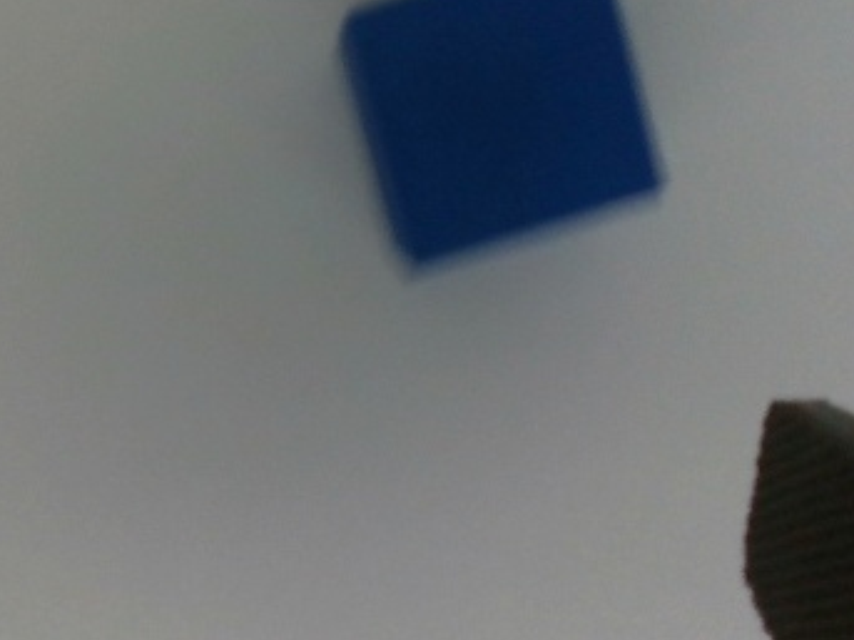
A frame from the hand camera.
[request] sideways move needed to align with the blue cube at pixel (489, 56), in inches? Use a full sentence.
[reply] Taken left-right from the claw, the blue cube at pixel (489, 56) is located 1.5 in to the right.
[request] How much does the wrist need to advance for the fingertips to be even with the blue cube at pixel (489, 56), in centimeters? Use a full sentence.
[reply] For the fingertips to be even with the blue cube at pixel (489, 56), the arm must advance 10.9 cm.
